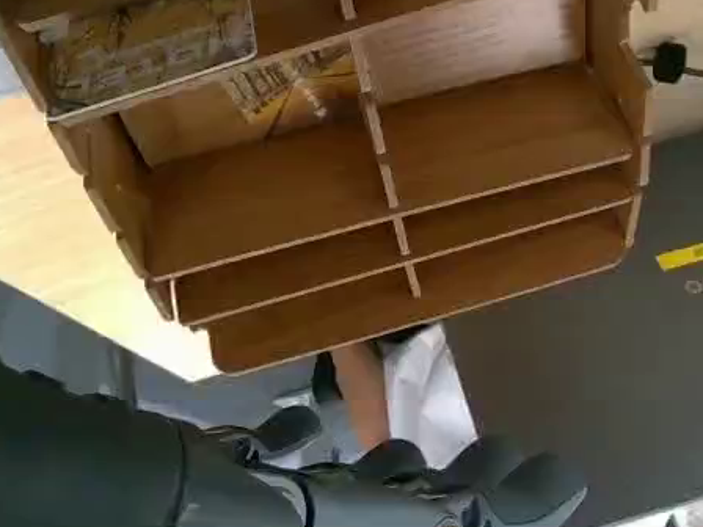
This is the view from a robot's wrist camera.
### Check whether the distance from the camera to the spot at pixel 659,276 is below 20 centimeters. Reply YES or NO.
NO

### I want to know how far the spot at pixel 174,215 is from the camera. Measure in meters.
0.28 meters

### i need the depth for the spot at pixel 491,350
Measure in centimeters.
39 centimeters

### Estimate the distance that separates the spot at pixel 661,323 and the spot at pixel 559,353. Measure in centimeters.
6 centimeters

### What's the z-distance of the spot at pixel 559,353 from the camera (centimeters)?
38 centimeters

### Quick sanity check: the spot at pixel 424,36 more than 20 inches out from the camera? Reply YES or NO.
NO

